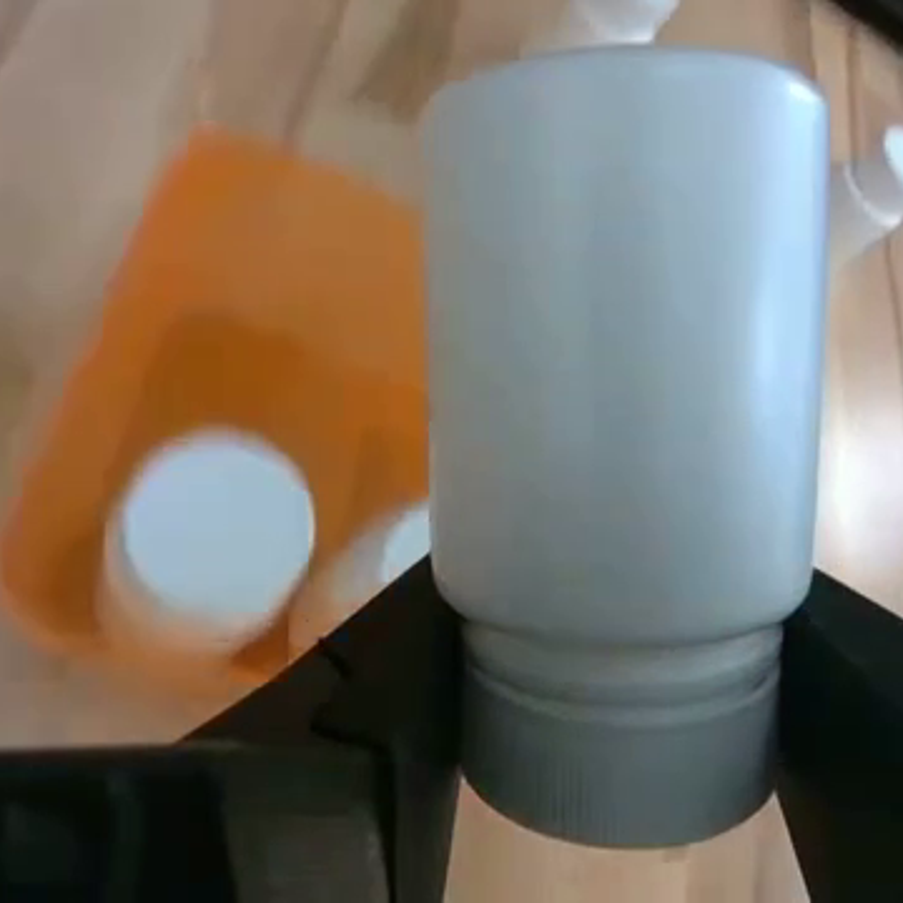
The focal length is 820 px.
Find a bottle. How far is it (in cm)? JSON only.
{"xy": [881, 186], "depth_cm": 36.0}
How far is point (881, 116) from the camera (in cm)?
51.7
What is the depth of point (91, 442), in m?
0.219
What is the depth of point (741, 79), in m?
0.071
